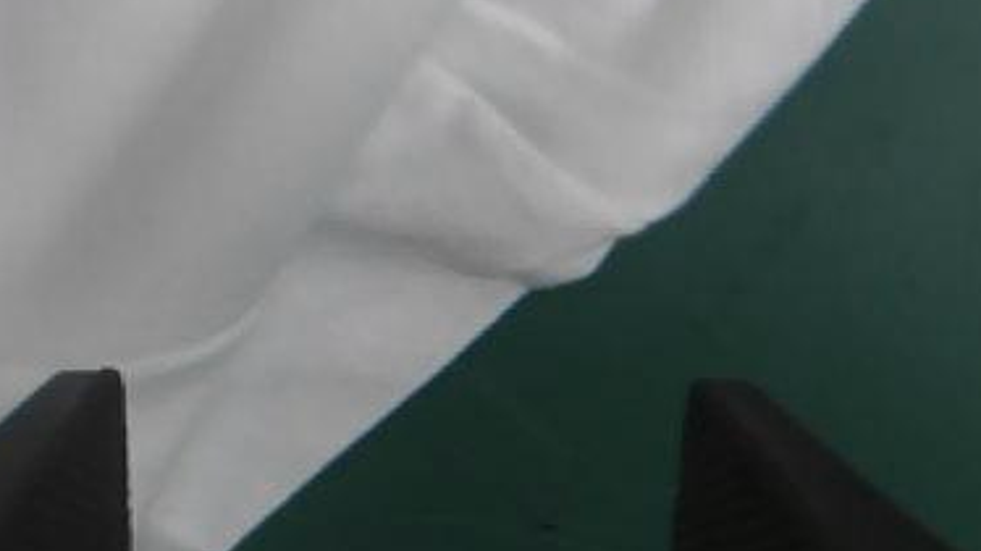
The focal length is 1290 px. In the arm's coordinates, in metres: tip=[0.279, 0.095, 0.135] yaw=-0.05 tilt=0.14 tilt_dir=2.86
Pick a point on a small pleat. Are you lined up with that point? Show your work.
Small pleat: pixel (510, 177)
Spot straight below the gripper: (451, 250)
Error right in the image ≈ 0.007 m
Error up in the image ≈ 0.013 m
Image right, in the arm's axes = (cos(yaw), sin(yaw)) = (cos(-0.05), sin(-0.05)) = (0.999, -0.050)
Image up, in the arm's axes = (-sin(yaw), cos(yaw)) = (0.050, 0.999)
Move = error right × image right + error up × image up = 0.007 × (0.999, -0.050) + 0.013 × (0.050, 0.999) = (0.008, 0.013) m
New position = tip + move = (0.279, 0.095) + (0.008, 0.013) = (0.287, 0.108) m
Length of the move = √(0.008² + 0.013²) = 0.015 m
Lined up (within 0.02 m)? 0.015 < 0.02, so yes
